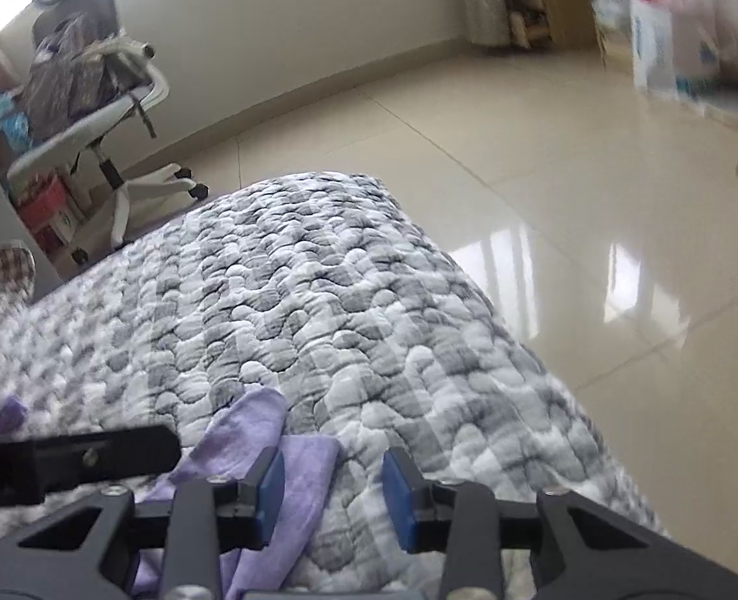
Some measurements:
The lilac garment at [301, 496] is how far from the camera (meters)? The depth is 0.159 meters.
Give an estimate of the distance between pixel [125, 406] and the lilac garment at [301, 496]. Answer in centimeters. roughly 12.5 centimeters
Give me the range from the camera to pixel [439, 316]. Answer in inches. Around 9.4 inches.
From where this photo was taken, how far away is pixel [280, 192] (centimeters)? It's roughly 39.8 centimeters from the lens.
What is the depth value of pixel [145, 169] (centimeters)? Roughly 203.5 centimeters.
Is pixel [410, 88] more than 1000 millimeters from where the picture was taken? yes
